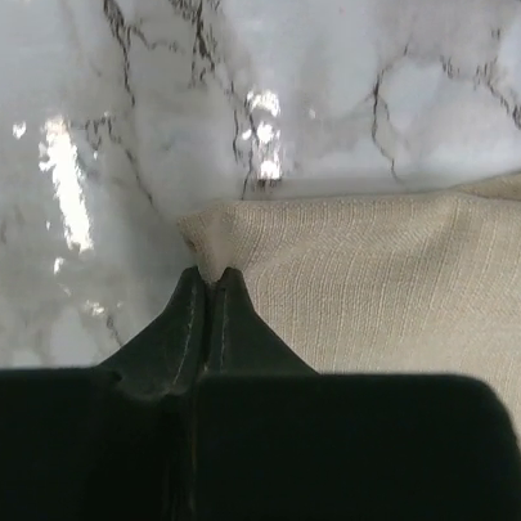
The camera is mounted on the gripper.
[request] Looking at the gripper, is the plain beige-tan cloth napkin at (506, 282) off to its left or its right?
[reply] right
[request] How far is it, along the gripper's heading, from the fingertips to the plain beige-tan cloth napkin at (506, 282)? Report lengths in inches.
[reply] 0.2 in
